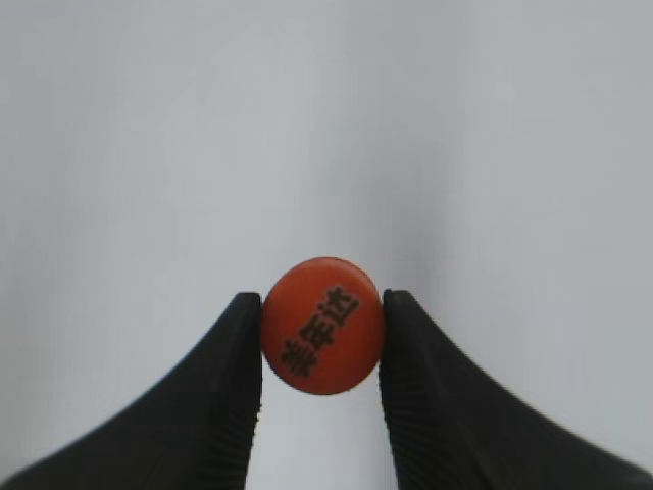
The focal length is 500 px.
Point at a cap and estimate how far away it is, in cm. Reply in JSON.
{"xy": [321, 325], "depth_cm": 11.0}
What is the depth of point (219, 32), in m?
0.469
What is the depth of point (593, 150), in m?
0.454
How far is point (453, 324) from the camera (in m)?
0.430
